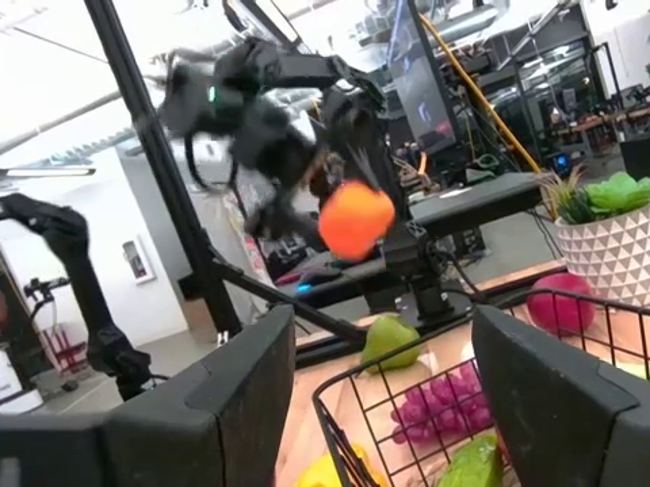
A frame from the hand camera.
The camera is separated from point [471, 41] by 190.2 inches.
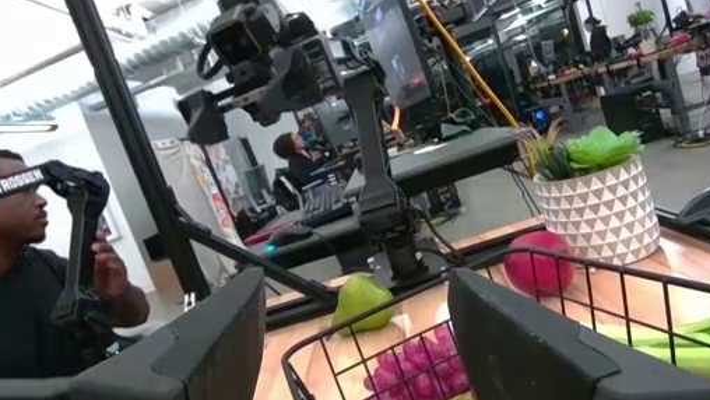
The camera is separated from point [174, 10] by 166.7 inches.
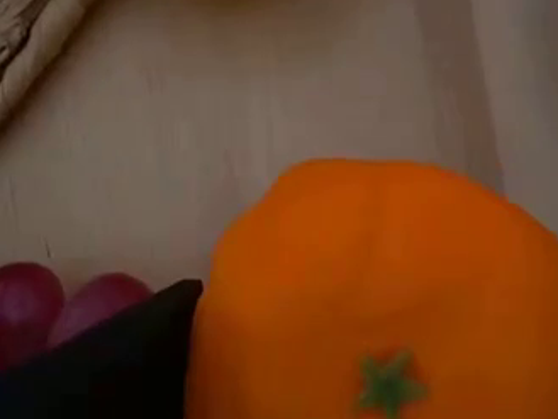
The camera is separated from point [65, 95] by 5.6 inches.
